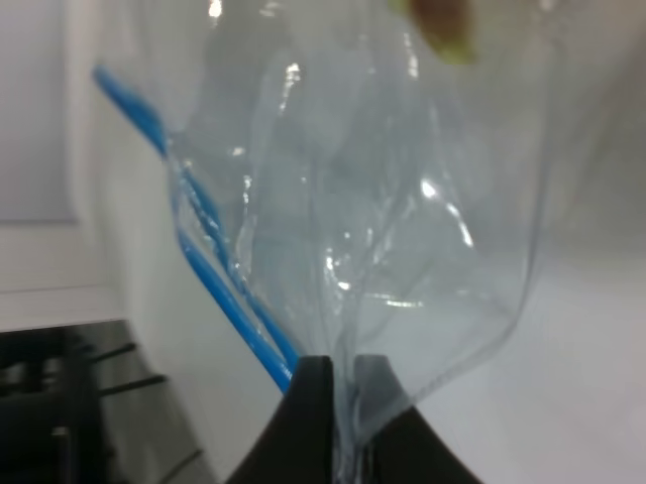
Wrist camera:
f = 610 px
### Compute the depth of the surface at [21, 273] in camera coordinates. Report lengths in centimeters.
114.2

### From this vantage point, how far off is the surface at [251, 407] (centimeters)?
32.9

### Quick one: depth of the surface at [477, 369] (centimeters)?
17.5

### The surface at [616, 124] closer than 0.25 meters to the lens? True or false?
True.

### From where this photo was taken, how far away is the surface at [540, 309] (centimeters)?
15.4

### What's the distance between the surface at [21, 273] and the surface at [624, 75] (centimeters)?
119.0

